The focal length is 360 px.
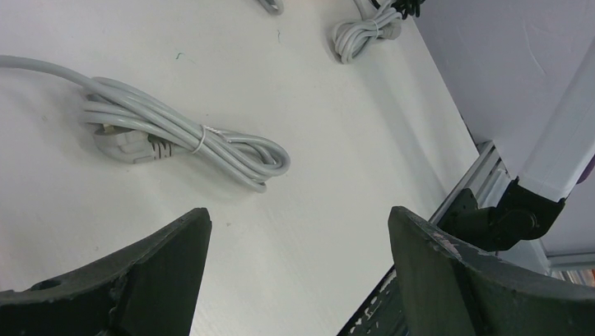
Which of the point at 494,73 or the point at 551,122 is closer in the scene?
the point at 551,122

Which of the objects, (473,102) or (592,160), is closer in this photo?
(592,160)

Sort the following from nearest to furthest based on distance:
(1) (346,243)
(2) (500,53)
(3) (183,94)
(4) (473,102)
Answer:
(3) (183,94)
(1) (346,243)
(2) (500,53)
(4) (473,102)

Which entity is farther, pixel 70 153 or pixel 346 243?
pixel 346 243

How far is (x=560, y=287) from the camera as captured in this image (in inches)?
2.61

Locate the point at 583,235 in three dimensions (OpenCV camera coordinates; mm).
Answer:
(589, 139, 715)

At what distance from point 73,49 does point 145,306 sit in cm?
25.5

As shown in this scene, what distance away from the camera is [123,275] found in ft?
0.258

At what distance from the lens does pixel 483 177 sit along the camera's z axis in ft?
2.182

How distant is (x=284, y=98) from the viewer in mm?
394

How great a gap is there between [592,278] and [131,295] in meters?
0.938

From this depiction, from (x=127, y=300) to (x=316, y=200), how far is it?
0.308 m

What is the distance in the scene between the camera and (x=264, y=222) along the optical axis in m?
0.332

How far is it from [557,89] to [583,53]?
0.228ft

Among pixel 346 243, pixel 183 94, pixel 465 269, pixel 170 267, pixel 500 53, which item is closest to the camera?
pixel 465 269

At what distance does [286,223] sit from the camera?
347 millimetres

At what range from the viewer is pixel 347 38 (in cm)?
44.9

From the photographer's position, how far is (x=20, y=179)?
226 mm

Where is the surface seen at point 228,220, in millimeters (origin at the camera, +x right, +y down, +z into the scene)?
(-60, 46, 310)

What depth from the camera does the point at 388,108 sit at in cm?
52.2

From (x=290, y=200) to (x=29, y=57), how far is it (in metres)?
0.237

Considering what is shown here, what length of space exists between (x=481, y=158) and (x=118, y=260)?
2.358 feet

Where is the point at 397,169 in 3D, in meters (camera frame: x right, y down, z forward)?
(0.139, 0.002, 0.492)
